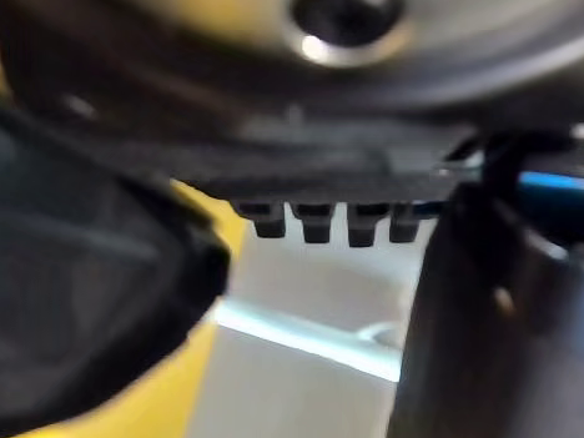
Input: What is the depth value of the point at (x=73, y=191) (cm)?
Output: 16.7 centimeters
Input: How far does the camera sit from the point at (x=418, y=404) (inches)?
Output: 2.3 inches
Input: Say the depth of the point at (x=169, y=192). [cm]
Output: 19.1 centimeters
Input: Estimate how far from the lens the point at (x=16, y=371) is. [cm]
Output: 15.7 centimeters
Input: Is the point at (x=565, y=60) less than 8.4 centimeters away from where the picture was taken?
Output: yes
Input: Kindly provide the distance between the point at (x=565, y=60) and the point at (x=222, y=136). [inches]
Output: 1.6 inches
